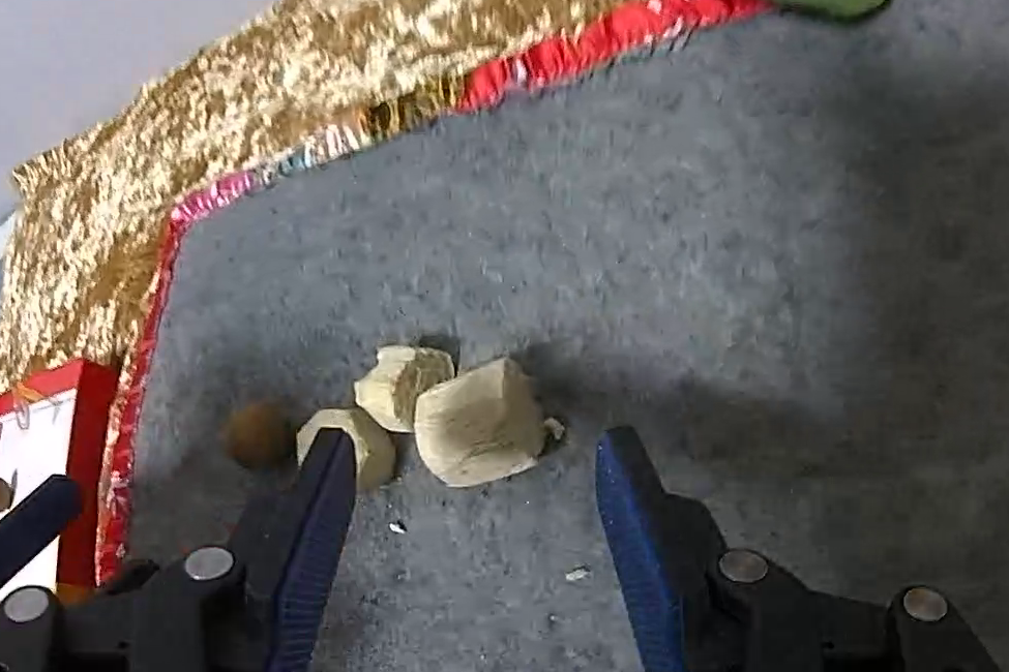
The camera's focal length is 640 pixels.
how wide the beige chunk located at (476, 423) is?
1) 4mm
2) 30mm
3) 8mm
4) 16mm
2)
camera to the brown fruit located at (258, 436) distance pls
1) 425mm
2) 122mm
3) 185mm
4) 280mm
3)
